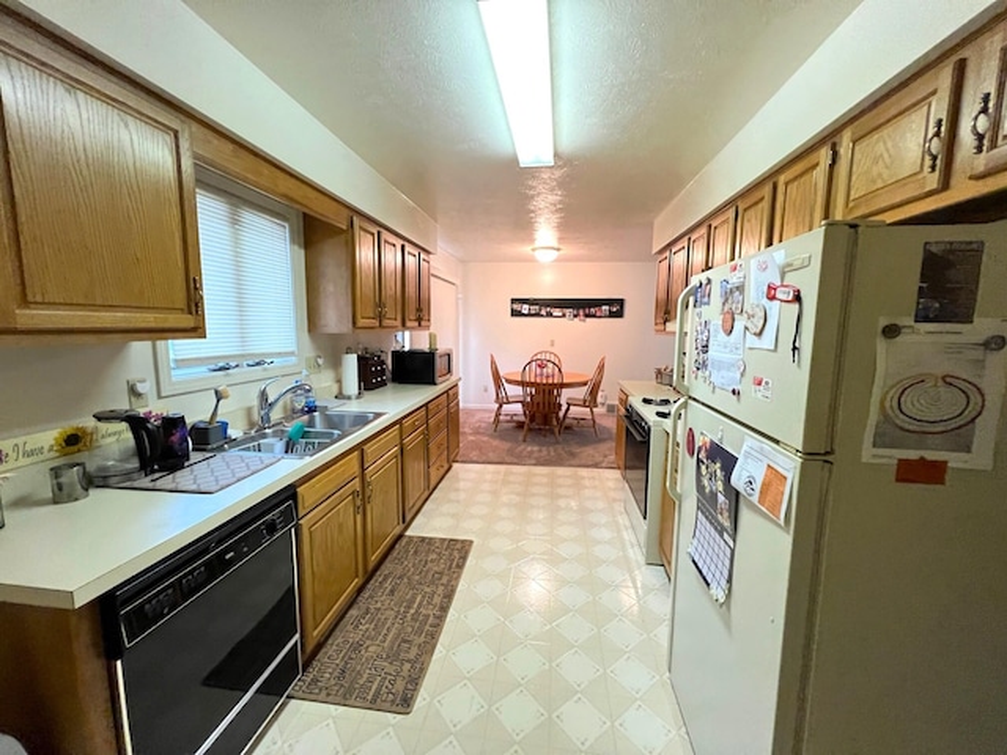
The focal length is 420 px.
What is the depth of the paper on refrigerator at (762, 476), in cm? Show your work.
Edges: (745, 437), (784, 526)
Real size ≈ 23.1 cm
Size in pixels = √((784 − 745)² + (526 − 437)²) = 97 px
Depth = focal length × real size / size in pixels = 420 × 23.1 / 97 = 100.0 cm
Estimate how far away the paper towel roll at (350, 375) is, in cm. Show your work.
Edges: (350, 352), (350, 398)
Real size ≈ 33.1 cm
Size in pixels = 398 − 352 = 46 px
Depth = focal length × real size / size in pixels = 420 × 33.1 / 46 = 302.2 cm
